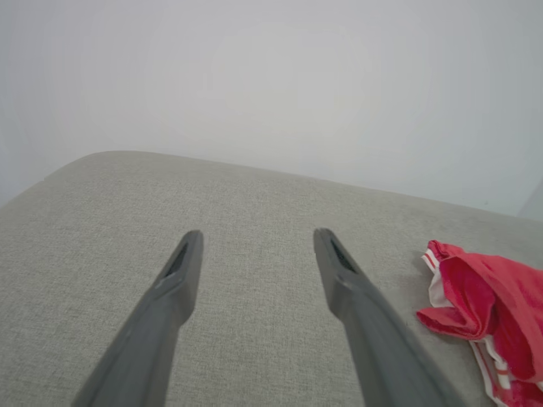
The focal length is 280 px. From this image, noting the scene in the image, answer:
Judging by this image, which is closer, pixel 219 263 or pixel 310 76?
pixel 219 263

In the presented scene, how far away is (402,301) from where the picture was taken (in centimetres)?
26.3

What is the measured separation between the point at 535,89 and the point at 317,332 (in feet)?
2.42

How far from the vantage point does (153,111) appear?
0.59 meters

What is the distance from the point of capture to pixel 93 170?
15.86 inches

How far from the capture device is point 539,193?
737 mm

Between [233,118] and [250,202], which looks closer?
[250,202]

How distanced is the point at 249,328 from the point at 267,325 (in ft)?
0.05

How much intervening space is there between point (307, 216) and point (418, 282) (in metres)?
0.14

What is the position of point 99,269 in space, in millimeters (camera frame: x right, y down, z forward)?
(-155, 60, 244)

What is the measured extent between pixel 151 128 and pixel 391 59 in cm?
53.1

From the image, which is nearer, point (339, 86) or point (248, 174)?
point (248, 174)

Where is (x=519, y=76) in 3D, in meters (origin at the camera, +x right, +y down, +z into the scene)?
(0.525, -0.269, 0.569)

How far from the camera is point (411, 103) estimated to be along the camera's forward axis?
59.9 centimetres

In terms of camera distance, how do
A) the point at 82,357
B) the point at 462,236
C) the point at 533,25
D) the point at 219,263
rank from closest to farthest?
the point at 82,357 < the point at 219,263 < the point at 462,236 < the point at 533,25

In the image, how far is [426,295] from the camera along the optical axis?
270mm

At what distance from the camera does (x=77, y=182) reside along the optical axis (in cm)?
36.8

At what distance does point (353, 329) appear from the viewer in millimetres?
71

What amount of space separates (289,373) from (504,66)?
716 millimetres

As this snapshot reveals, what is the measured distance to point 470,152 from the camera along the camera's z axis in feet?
2.19

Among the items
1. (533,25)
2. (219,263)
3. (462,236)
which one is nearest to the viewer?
(219,263)

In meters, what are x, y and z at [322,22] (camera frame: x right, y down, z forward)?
(0.096, -0.339, 0.503)

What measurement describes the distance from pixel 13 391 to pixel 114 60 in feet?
1.87
